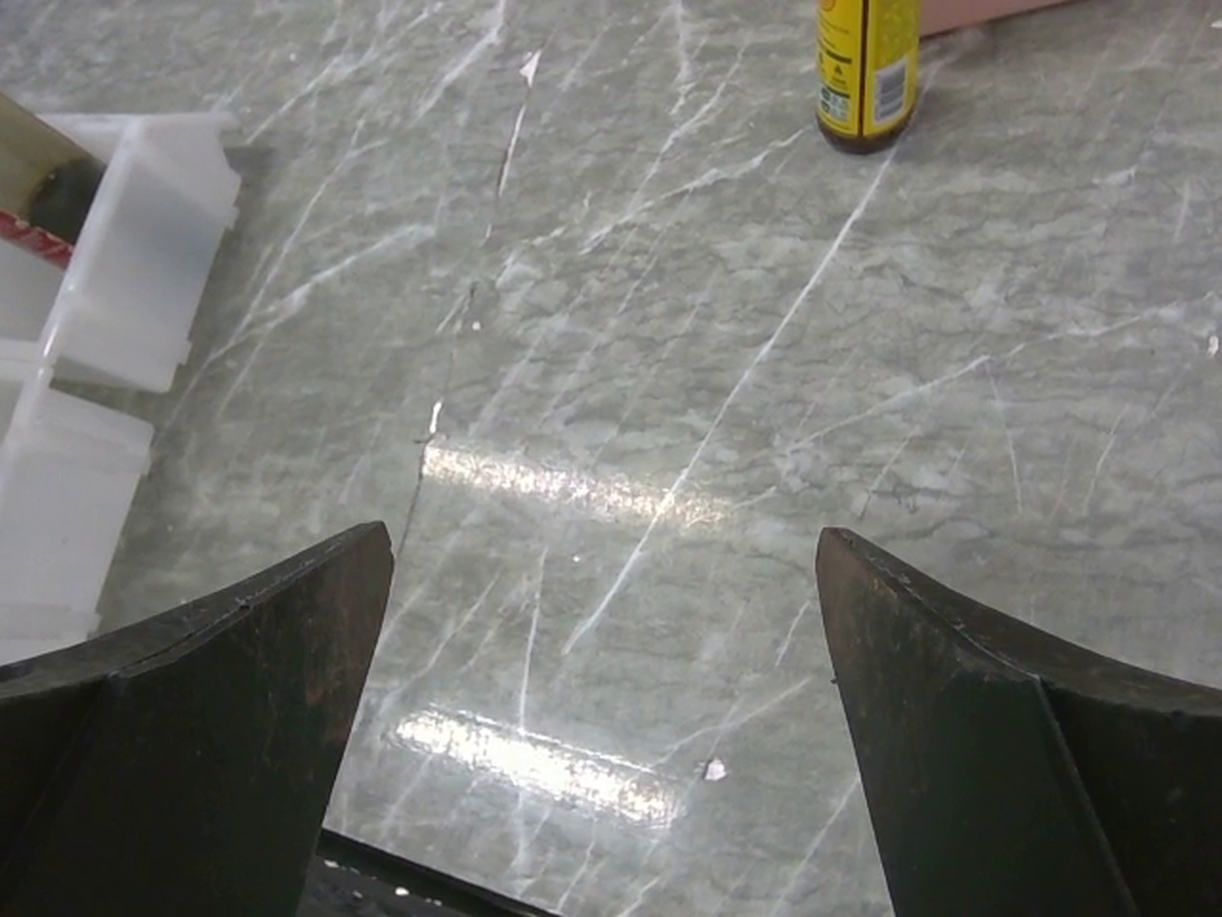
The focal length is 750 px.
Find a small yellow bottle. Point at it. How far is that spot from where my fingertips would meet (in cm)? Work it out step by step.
Where the fingertips would meet: pixel (599, 548), depth ~ 14.9 cm
Small yellow bottle: pixel (867, 37), depth ~ 29.3 cm
Forward = object depth - fingertip depth = 29.3 - 14.9 = 14.4 cm
Right of the fingertips ~ 10.1 cm
Down from the fingertips ~ -18.3 cm
Distance = sqrt(forward**2 + right**2 + down**2) = sqrt(14.4**2 + 10.1**2 + (-18.3)**2) = 25.4 cm
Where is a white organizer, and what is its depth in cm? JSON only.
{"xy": [107, 319], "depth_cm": 39.4}
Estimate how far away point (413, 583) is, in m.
0.367
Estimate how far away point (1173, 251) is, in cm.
31.0
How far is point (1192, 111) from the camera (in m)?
0.322
